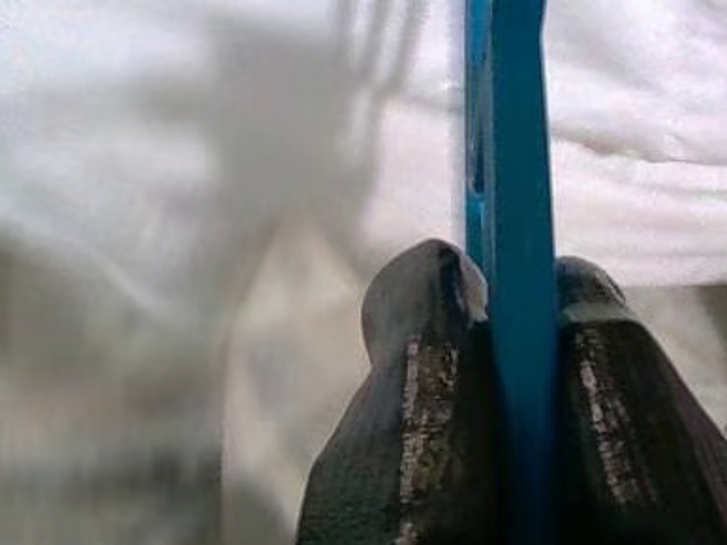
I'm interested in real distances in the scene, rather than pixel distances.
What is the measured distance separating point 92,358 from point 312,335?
0.255 m

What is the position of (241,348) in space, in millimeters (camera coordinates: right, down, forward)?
(-139, 88, 904)

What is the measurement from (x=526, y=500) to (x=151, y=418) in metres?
0.878

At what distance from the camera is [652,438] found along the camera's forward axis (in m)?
0.062

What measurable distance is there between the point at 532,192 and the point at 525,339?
17mm

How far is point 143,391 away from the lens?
90.8 centimetres

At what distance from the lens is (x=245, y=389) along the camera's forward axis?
0.883 metres

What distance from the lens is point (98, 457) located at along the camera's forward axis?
0.886 meters

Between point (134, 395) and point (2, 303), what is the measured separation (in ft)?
0.599

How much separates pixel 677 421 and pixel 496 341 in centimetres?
1.7

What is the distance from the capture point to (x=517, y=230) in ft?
0.244

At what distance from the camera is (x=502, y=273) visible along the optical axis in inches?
2.82

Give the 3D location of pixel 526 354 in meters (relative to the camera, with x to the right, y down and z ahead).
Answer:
(0.015, 0.007, 0.068)

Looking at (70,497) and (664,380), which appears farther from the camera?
(70,497)

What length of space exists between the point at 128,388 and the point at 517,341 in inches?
35.39

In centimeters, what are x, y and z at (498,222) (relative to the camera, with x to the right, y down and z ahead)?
(1.3, -0.5, 7.5)

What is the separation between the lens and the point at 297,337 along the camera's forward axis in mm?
892

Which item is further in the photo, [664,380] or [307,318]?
[307,318]

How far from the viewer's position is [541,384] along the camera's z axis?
6.7 centimetres

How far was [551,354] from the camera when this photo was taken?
68 mm
